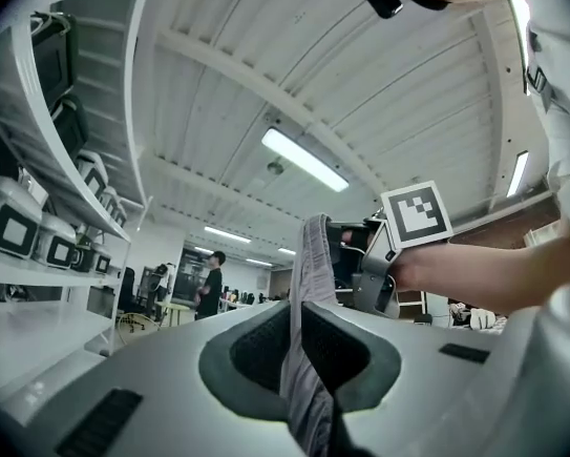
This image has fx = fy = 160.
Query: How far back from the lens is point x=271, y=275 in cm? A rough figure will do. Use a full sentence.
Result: Relative to the camera, point x=271, y=275 sits at a depth of 504cm.
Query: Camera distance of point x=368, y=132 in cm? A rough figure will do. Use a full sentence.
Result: In this image, the depth of point x=368, y=132 is roughly 155cm.
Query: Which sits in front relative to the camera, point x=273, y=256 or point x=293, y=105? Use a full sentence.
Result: Of point x=293, y=105 and point x=273, y=256, the one nearer the lens is point x=293, y=105.
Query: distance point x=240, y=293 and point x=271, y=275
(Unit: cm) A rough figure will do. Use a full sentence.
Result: In the real scene, point x=240, y=293 and point x=271, y=275 are separated by 112cm, point to point.
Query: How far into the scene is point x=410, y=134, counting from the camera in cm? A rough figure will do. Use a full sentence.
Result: Along the camera's viewing axis, point x=410, y=134 is 141cm out.
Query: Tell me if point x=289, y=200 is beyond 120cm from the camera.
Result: yes
